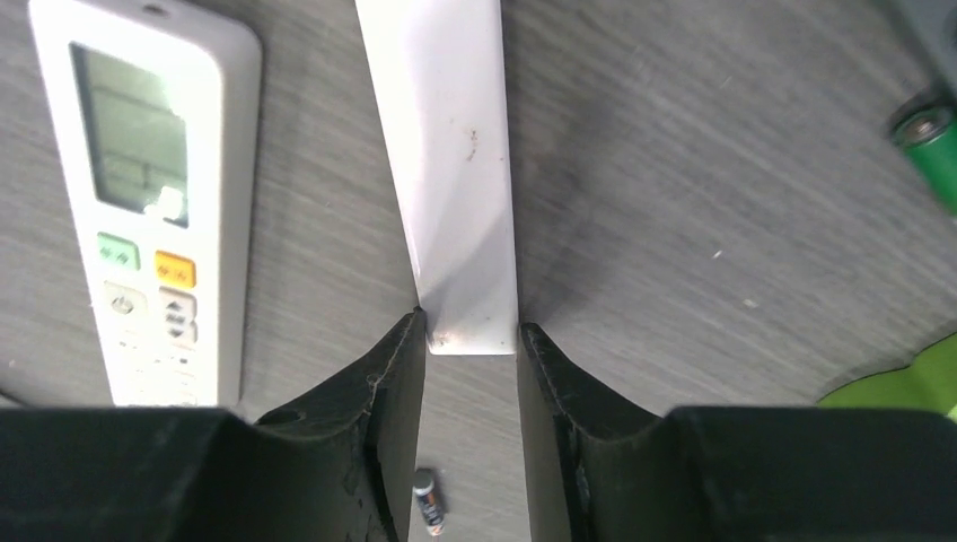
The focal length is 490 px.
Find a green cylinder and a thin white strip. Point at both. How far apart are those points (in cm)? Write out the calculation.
Green cylinder: at (931, 141), depth ≈ 9.9 cm
Thin white strip: at (457, 168), depth ≈ 11.7 cm
Gap in the image plane ≈ 9.8 cm
Depth gap = 11.7 − 9.9 = 1.8 cm
Straight-line distance = √(gap in the image plane² + depth gap²) = √(9.8² + 1.8²) = 10.0 cm
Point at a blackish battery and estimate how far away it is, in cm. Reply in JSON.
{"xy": [429, 499], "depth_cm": 21.4}
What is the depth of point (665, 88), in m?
0.106
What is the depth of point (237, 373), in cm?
17.6
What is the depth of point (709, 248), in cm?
13.1
